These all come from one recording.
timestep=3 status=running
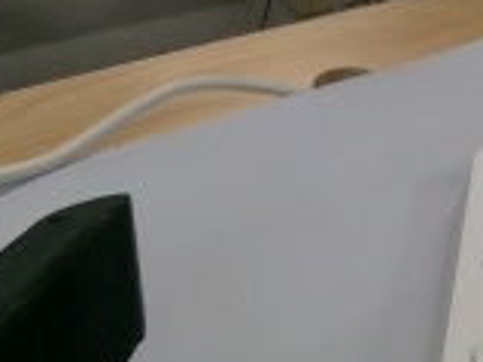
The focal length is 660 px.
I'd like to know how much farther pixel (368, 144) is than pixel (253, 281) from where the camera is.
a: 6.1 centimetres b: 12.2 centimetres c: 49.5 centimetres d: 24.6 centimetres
a: 6.1 centimetres
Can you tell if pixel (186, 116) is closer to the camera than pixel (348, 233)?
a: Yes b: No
b: No
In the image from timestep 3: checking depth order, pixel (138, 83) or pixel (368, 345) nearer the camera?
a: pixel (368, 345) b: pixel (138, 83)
a: pixel (368, 345)
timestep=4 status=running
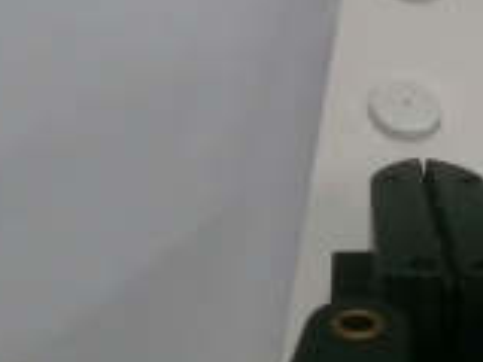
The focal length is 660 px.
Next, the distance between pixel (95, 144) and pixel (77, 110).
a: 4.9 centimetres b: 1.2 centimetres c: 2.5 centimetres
b: 1.2 centimetres
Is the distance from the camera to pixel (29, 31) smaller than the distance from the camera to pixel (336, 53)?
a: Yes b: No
b: No
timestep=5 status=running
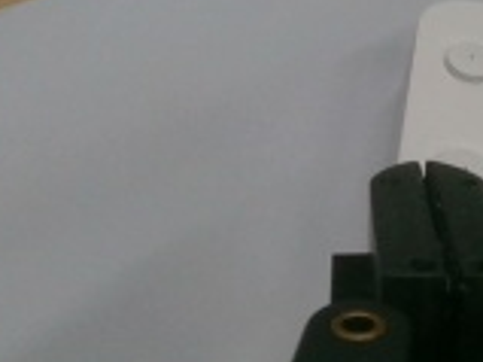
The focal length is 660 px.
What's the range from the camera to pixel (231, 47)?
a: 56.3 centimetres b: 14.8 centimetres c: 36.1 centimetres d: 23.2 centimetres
d: 23.2 centimetres
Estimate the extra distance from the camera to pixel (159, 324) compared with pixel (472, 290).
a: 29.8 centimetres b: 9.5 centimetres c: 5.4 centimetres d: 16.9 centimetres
b: 9.5 centimetres
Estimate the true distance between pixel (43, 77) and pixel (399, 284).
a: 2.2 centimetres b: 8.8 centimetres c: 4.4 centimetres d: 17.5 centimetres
d: 17.5 centimetres
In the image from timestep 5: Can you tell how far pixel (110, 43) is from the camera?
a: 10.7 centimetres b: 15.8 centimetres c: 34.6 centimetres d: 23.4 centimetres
d: 23.4 centimetres
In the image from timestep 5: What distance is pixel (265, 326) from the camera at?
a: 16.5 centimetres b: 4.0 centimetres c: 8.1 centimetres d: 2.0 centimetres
a: 16.5 centimetres
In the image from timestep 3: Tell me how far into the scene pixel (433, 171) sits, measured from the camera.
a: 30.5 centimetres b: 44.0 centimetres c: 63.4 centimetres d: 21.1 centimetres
a: 30.5 centimetres
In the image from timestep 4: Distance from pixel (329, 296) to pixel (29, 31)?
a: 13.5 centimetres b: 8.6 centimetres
a: 13.5 centimetres
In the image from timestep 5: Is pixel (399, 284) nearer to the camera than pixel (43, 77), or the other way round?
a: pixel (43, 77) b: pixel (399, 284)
b: pixel (399, 284)
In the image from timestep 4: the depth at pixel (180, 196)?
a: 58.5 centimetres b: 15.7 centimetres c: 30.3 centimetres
b: 15.7 centimetres
